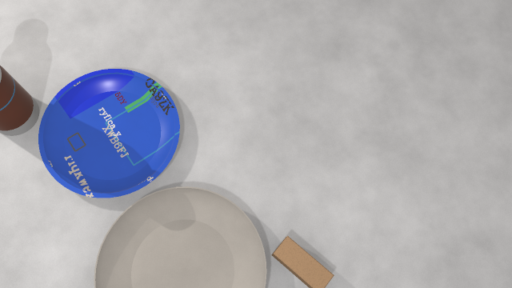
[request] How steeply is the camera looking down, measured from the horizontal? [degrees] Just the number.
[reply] 71
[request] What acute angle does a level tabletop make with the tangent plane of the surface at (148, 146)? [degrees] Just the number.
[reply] 0
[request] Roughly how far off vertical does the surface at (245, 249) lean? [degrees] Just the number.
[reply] 66
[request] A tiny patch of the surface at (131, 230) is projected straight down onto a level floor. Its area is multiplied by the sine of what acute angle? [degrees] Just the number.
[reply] 65
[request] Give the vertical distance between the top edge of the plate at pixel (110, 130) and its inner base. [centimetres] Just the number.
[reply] 1.1
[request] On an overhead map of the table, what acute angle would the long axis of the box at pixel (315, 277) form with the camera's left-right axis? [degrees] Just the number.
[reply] 40
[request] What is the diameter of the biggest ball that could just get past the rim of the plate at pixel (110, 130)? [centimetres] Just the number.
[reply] 12.8
